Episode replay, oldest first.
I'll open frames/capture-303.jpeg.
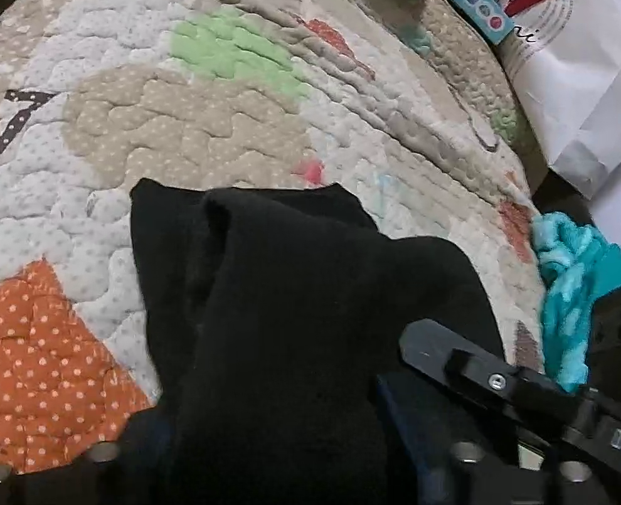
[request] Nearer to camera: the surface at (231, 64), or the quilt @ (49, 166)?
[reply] The quilt @ (49, 166)
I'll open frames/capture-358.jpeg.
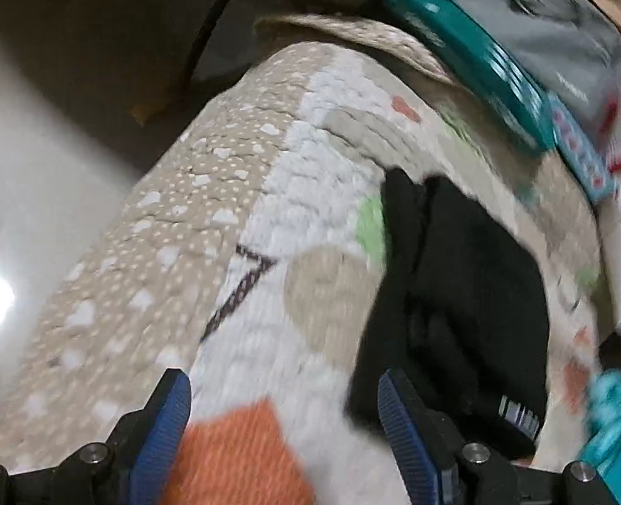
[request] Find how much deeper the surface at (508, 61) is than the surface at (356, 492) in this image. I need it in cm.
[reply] 29 centimetres
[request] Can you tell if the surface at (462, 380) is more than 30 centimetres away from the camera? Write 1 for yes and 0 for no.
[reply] 0
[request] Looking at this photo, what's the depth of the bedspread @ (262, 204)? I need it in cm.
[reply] 24 centimetres
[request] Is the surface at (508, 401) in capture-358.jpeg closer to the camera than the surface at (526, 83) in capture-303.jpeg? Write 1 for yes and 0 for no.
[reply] 1
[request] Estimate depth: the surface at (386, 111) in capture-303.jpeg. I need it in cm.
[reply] 29 centimetres
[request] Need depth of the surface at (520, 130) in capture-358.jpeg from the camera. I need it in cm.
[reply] 47 centimetres
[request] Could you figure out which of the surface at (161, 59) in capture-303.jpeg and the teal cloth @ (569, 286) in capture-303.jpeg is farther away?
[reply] The teal cloth @ (569, 286) in capture-303.jpeg
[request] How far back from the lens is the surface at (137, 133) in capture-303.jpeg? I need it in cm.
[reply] 15 centimetres
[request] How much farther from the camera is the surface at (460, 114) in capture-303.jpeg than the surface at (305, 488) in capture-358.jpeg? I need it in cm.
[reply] 29 centimetres
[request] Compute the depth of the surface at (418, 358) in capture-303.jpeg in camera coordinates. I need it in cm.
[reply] 13 centimetres
